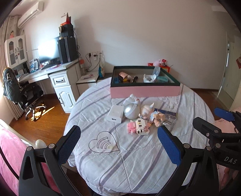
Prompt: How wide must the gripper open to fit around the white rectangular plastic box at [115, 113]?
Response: Approximately 4.2 centimetres.

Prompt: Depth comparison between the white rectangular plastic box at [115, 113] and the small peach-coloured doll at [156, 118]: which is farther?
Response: The white rectangular plastic box.

